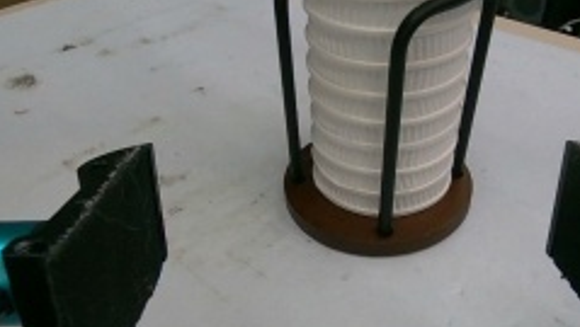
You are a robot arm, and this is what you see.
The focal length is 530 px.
From where this photo was taken, how far away is point (566,129)? 34.3 cm
Distance between point (566,129) and point (382,236) please 17.1 cm
Tell which is farther away: point (537,110) or point (382,236). point (537,110)
